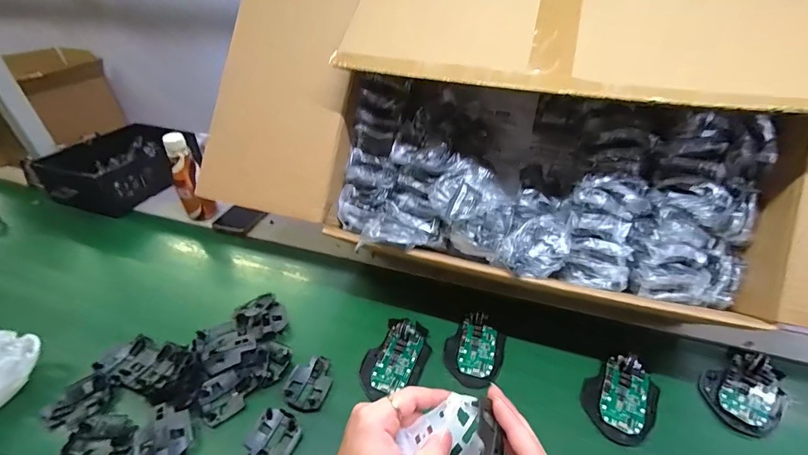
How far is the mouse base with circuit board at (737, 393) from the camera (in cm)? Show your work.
Endpoints: (708, 369), (766, 436)
Physical span ~ 10.4 cm
Apparent span = sqrt((766 - 708)**2 + (436 - 369)**2) = 89 px
Focal length ~ 370 px
Depth = focal length * physical span / apparent span = 370 * 10.4 / 89 = 43.2 cm
